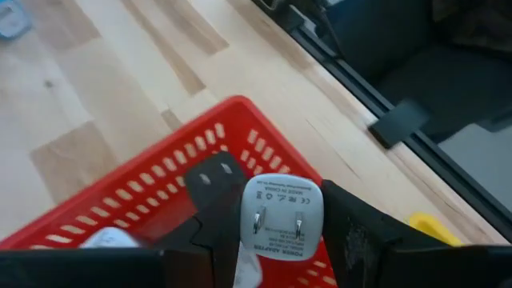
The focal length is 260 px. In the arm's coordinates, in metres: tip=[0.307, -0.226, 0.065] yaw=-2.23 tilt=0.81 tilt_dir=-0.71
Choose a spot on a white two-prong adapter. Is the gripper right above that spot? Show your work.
White two-prong adapter: pixel (282, 211)
Where the gripper would land: (281, 191)
Offset right in the image ≈ -0.003 m
Offset up in the image ≈ -0.011 m
Image right, in the arm's axes = (cos(yaw), sin(yaw)) = (cos(-2.23), sin(-2.23)) = (-0.612, -0.790)
Image up, in the arm's axes = (-sin(yaw), cos(yaw)) = (0.790, -0.612)
Move = offset right × image right + offset up × image up = -0.003 × (-0.612, -0.790) + (-0.011) × (0.790, -0.612) = (-0.007, 0.009) m
New position = tip + move = (0.307, -0.226) + (-0.007, 0.009) = (0.300, -0.217) m
Distance to move = √((-0.007)² + 0.009²) = 0.011 m
Lined up (within 0.02 m)? 0.011 < 0.02, so yes
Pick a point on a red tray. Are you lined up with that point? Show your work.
Red tray: pixel (138, 201)
Where the gripper would land: (281, 191)
Offset right in the image ≈ -0.077 m
Offset up in the image ≈ 0.006 m (measured in the arm's xy plane; from this camera angle, the point appears below the landing spot)
Image right, in the arm's axes = (cos(yaw), sin(yaw)) = (cos(-2.23), sin(-2.23)) = (-0.612, -0.790)
Image up, in the arm's axes = (-sin(yaw), cos(yaw)) = (0.790, -0.612)
Move = offset right × image right + offset up × image up = -0.077 × (-0.612, -0.790) + 0.006 × (0.790, -0.612) = (0.052, 0.057) m
New position = tip + move = (0.307, -0.226) + (0.052, 0.057) = (0.359, -0.169) m
Distance to move = √(0.052² + 0.057²) = 0.077 m
Lined up (within 0.02 m)? 0.077 ≥ 0.02, so no
